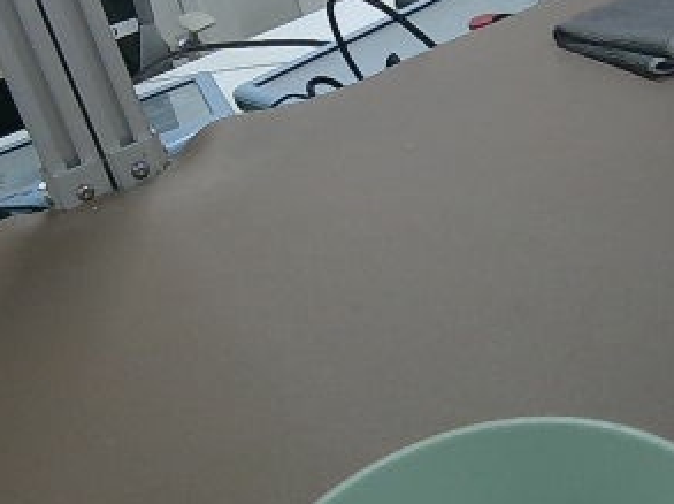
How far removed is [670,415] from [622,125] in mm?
221

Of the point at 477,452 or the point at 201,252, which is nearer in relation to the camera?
the point at 477,452

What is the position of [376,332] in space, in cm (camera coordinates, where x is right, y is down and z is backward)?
(1.4, 2.9, -39.2)

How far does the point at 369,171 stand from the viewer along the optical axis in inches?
21.03

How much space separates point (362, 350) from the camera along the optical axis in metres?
0.384

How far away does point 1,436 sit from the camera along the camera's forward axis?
0.410 meters

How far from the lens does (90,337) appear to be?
461mm

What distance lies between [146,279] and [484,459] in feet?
1.114

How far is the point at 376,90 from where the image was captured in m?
0.650

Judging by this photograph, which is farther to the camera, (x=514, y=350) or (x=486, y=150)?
(x=486, y=150)

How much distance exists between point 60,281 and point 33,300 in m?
0.017

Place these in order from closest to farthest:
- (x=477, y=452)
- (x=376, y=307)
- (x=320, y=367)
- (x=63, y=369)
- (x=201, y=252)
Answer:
(x=477, y=452) < (x=320, y=367) < (x=376, y=307) < (x=63, y=369) < (x=201, y=252)

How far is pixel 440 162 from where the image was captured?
0.519m

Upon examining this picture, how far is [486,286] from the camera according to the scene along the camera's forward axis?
0.398 m

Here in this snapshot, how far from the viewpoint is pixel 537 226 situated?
0.427 metres

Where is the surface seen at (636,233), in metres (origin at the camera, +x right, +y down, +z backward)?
(0.113, -0.007, -0.399)

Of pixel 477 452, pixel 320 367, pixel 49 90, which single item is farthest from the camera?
pixel 49 90

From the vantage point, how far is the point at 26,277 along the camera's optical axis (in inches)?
21.50

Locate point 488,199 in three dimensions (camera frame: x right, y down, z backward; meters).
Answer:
(0.066, -0.023, -0.465)

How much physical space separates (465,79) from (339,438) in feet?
1.074

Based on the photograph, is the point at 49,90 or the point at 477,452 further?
the point at 49,90

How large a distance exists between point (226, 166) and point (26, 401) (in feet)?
0.695

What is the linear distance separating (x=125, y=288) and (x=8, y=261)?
0.359 ft
